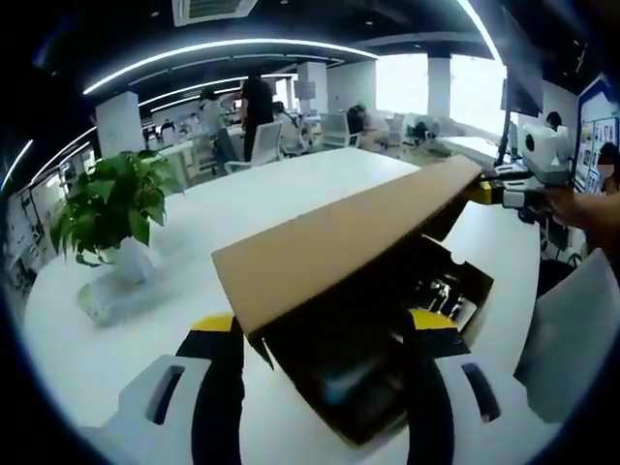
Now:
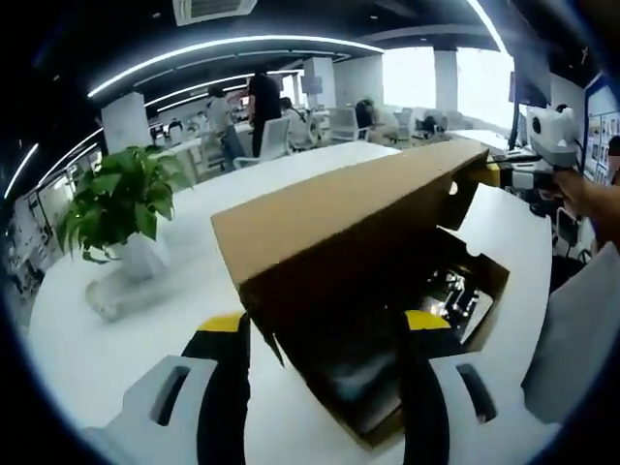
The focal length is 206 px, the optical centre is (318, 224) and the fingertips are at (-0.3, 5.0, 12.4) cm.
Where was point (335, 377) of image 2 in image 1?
[323, 380]
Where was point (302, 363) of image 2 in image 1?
[292, 369]
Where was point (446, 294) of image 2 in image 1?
[429, 302]
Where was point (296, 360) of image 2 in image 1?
[287, 366]
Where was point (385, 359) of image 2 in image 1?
[373, 363]
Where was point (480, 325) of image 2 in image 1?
[465, 331]
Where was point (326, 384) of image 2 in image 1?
[315, 388]
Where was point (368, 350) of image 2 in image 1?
[360, 353]
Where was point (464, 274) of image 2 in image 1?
[449, 282]
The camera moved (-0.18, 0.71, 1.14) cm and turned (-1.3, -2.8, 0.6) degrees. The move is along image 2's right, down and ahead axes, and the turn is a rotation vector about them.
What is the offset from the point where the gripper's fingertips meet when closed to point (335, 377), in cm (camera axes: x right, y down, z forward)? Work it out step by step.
Same point in image 1: (323, 380)
Lens distortion: too large to triangulate
Depth ≈ 16.6 cm
Right of the camera ≈ 1.7 cm
Down from the camera ≈ 15.6 cm
Offset = (right, down, depth) − fingertips = (1.7, 15.6, 16.6) − (-0.3, 5.0, 12.4) = (2.0, 10.6, 4.2) cm
Between the fingers? no
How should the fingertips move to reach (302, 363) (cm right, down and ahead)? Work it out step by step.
Same point in image 1: (292, 369)
Lens distortion: too large to triangulate
Depth ≈ 18.1 cm
Right of the camera ≈ -1.7 cm
Down from the camera ≈ 14.8 cm
Offset = (right, down, depth) − fingertips = (-1.7, 14.8, 18.1) − (-0.3, 5.0, 12.4) = (-1.4, 9.8, 5.7) cm
Between the fingers? no
